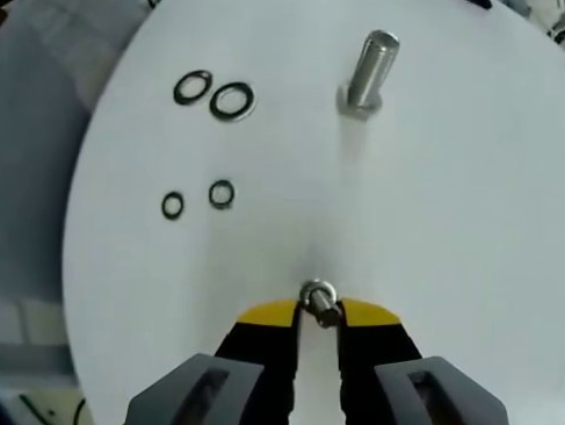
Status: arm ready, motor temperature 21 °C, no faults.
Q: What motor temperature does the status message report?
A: The motor temperature is 21 °C.
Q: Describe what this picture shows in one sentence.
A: A gripper with yellow-tipped fingers holds a small metal part over a white table where a bolt and some metal rings are laid out.
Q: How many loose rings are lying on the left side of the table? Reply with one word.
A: Four
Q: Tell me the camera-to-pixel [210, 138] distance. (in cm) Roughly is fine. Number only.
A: 16
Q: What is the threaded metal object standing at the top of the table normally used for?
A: Fastening parts together
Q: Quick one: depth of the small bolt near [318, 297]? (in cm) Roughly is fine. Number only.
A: 13
